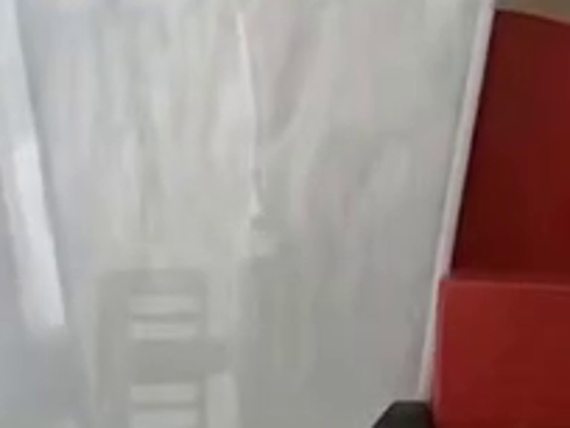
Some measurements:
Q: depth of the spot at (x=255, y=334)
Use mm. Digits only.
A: 164
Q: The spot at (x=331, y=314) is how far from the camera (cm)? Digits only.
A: 16.3
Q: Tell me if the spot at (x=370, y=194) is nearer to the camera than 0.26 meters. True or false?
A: true
